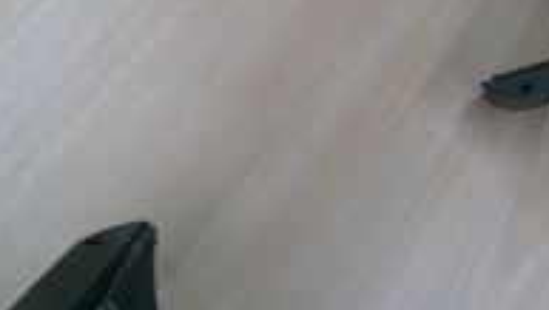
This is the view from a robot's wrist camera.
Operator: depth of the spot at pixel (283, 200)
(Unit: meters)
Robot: 0.158
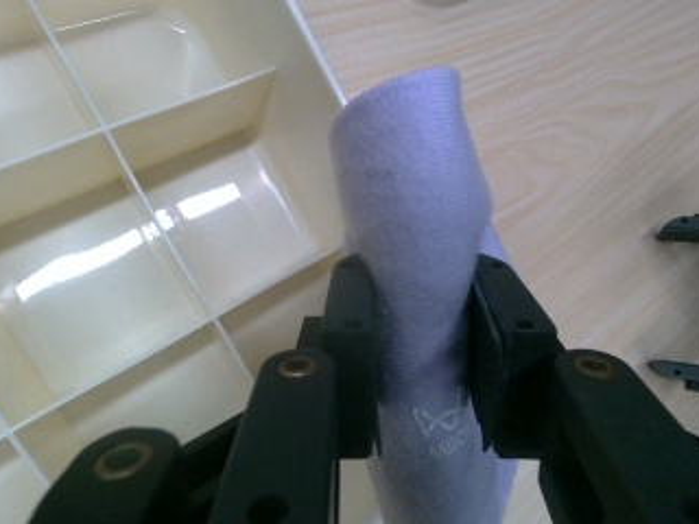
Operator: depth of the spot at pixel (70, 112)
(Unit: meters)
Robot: 0.181
